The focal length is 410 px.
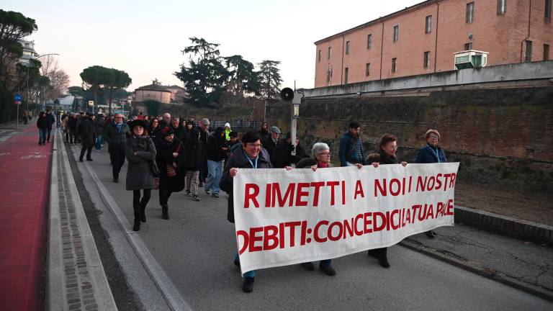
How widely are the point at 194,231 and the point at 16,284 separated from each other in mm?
2706

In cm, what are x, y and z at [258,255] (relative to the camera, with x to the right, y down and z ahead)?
(-19, 109, 443)

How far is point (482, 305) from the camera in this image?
423 cm

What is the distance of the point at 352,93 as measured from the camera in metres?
25.5

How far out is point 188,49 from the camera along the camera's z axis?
63.6m

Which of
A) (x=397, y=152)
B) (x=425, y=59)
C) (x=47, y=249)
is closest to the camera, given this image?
(x=47, y=249)

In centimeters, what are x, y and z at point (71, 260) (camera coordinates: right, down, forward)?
(-241, 124, 483)

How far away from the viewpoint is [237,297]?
4160 mm

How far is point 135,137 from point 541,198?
9.66m

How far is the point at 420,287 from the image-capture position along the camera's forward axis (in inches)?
181

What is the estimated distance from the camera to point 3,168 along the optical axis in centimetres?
1239

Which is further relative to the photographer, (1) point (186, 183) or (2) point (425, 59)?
(2) point (425, 59)

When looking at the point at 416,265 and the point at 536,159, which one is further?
the point at 536,159

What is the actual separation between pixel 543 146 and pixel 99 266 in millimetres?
11853

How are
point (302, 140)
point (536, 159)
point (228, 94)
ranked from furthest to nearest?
point (228, 94) → point (302, 140) → point (536, 159)

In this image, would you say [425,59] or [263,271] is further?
[425,59]

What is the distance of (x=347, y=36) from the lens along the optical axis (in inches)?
1965

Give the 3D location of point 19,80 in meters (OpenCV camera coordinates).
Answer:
(-34.11, -10.00, 54.50)

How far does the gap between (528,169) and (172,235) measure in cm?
1039

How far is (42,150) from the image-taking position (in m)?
18.2

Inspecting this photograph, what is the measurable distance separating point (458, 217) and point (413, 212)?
85.4 inches

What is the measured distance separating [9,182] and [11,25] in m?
48.2

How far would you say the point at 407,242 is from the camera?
6340 millimetres
